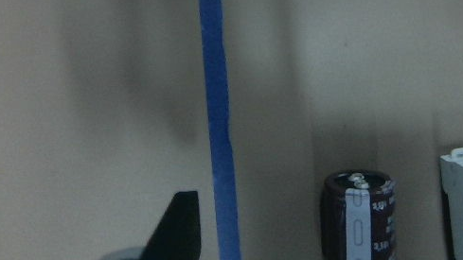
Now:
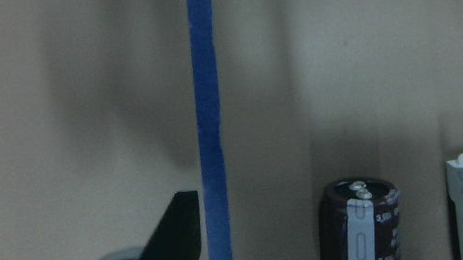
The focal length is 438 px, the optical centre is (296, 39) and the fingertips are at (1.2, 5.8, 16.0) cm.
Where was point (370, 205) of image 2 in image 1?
[367, 194]
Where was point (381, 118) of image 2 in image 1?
[378, 115]
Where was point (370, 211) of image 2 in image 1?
[367, 199]
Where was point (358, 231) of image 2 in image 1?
[355, 217]
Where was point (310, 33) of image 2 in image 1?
[312, 35]
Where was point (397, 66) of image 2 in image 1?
[394, 66]
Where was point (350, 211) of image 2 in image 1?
[349, 199]
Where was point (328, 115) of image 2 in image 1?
[328, 112]
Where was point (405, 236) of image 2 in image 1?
[400, 225]
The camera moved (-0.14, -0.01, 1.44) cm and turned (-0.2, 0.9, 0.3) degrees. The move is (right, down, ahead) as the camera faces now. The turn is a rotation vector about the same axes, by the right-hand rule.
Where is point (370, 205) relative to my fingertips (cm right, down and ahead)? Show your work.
Match in image 1: (367, 194)
Lens distortion: small
Corrected for the turn = (367, 194) rotated by (0.2, -0.9, -0.3) degrees = (361, 192)
Disparity in y = 192 − 205 = -13 px
Pixels from centre = 192 − 39 = 153 px
Depth = (focal length × move down − pixels from centre × move ahead) ÷ disparity = (438 × (-0.01) − 153 × 1.44) ÷ (-13) = (-4.38 − 220.32) ÷ (-13) = -224.7 ÷ (-13) = 17.3 cm
Right of the camera = (x − centre x) × depth ÷ focal length = (370 − 296) × 17.3 ÷ 438 = 2.9 cm
Down from the camera = (y − centre y) × depth ÷ focal length = (205 − 39) × 17.3 ÷ 438 = 6.6 cm
From the fingertips = (right, down, depth) − fingertips = (2.9, 6.6, 17.3) − (1.2, 5.8, 16.0) = (1.7, 0.8, 1.3) cm
Would closing now pinch that exact spot? maybe
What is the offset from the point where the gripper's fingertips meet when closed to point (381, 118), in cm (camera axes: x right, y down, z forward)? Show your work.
Match in image 1: (378, 115)
Lens distortion: small, but there's too little parallax to triangulate reliably
Depth ≈ 19.4 cm
Right of the camera = (x − centre x) × depth ÷ focal length = (381 − 296) × 19.4 ÷ 438 = 3.8 cm
Down from the camera = (y − centre y) × depth ÷ focal length = (118 − 39) × 19.4 ÷ 438 = 3.5 cm
From the fingertips = (right, down, depth) − fingertips = (3.8, 3.5, 19.4) − (1.2, 5.8, 16.0) = (2.6, -2.3, 3.4) cm
Would closing now pinch that exact spot? no
